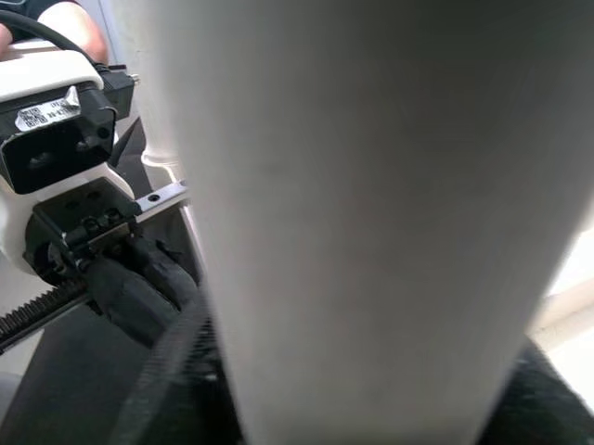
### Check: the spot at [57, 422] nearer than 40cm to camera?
yes

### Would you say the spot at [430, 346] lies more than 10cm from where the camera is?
no

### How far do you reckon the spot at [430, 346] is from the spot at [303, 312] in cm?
2.2cm

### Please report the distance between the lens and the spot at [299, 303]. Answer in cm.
6.1cm

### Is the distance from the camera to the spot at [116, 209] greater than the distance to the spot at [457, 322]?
yes

